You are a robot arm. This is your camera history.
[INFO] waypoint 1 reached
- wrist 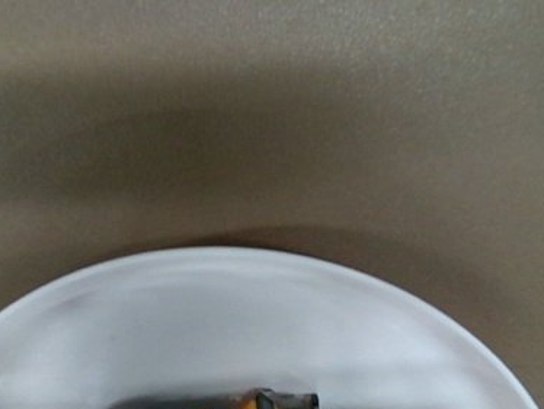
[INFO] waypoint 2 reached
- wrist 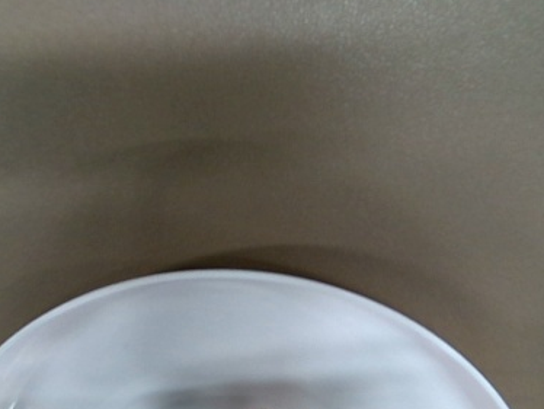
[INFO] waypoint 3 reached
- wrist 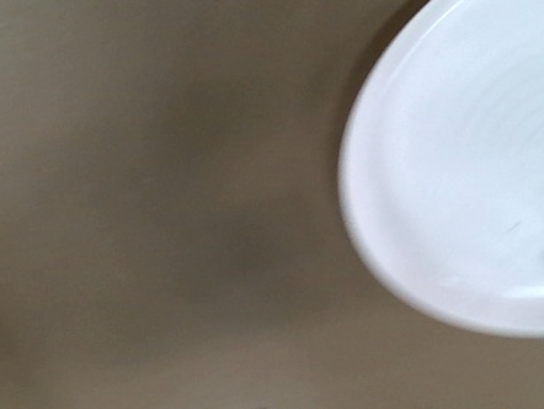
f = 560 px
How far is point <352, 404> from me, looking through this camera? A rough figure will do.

35 cm.

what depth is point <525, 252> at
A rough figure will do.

28 cm.

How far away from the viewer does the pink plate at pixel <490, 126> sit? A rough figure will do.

24 cm.

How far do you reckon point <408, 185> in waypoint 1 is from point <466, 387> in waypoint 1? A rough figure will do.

6 cm.

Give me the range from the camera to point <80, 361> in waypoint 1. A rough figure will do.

15 cm.

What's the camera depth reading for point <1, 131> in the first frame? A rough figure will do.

14 cm.

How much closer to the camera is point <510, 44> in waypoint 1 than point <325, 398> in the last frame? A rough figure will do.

22 cm.

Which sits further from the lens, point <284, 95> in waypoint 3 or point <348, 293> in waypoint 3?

Point <348, 293> in waypoint 3.

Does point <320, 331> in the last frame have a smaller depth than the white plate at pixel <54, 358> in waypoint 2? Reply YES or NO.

NO.

